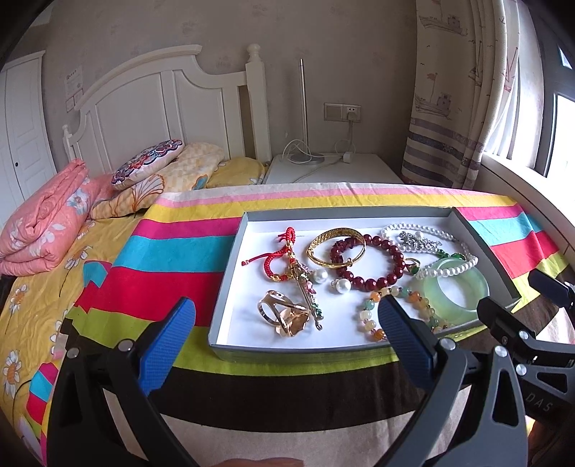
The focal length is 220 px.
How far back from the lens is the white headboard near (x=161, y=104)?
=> The white headboard near (x=161, y=104) sits about 82.7 cm away.
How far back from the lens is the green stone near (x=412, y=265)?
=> The green stone near (x=412, y=265) sits about 20.0 cm away.
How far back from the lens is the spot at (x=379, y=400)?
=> The spot at (x=379, y=400) sits about 11.3 cm away.
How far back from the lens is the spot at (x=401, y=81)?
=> The spot at (x=401, y=81) sits about 73.5 cm away.
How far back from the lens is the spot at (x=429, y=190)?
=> The spot at (x=429, y=190) sits about 34.5 cm away.
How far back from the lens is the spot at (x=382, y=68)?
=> The spot at (x=382, y=68) sits about 71.5 cm away.
